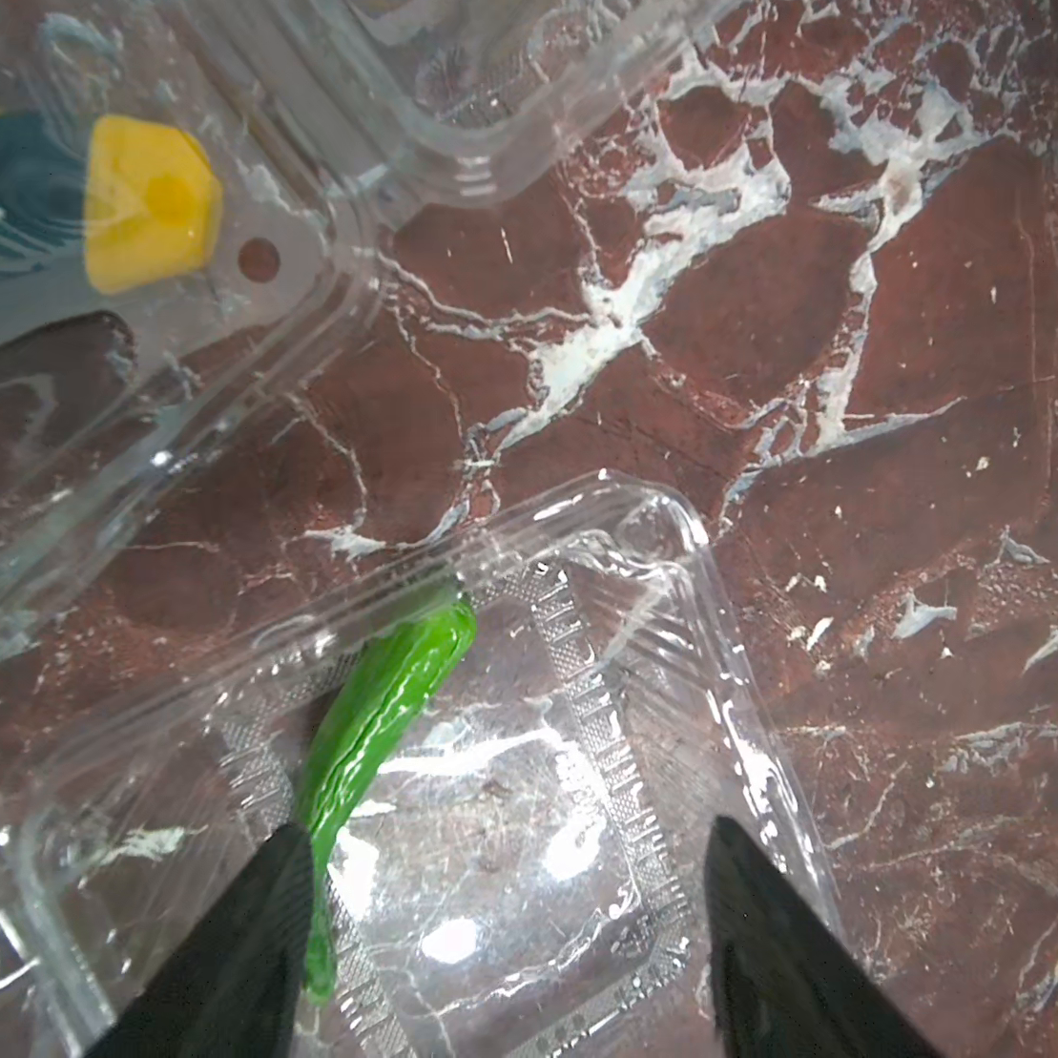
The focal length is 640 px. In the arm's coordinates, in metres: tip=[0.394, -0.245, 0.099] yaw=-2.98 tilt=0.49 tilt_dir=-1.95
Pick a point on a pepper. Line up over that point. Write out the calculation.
Pepper: at (402, 666)
Going straight down, the gripper lands at: (431, 684)
Offset right in the image ≈ -0.007 m
Offset up in the image ≈ 0.005 m
Image right, in the arm's axes = (cos(yaw), sin(yaw)) = (cos(-2.98), sin(-2.98)) = (-0.987, -0.161)
Image up, in the arm's axes = (-sin(yaw), cos(yaw)) = (0.161, -0.987)
Move = offset right × image right + offset up × image up = -0.007 × (-0.987, -0.161) + 0.005 × (0.161, -0.987) = (0.008, -0.004) m
Goal = tip + move = (0.394, -0.245) + (0.008, -0.004) = (0.402, -0.249) m
Length of the move = √(0.008² + (-0.004)²) = 0.009 m
Lined up before moving (within 0.02 m)? 0.009 < 0.02, so yes
